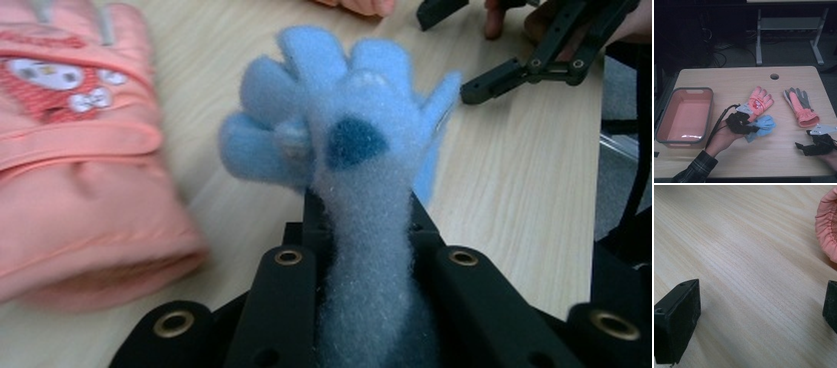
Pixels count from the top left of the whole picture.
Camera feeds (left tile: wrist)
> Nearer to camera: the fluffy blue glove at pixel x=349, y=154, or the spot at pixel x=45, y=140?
fluffy blue glove at pixel x=349, y=154
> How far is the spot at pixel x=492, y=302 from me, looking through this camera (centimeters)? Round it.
6
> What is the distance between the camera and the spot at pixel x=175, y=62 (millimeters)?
218
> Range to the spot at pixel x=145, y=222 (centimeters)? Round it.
13
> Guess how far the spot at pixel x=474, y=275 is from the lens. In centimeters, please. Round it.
7
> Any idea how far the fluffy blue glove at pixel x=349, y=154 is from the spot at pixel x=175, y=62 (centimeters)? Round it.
19
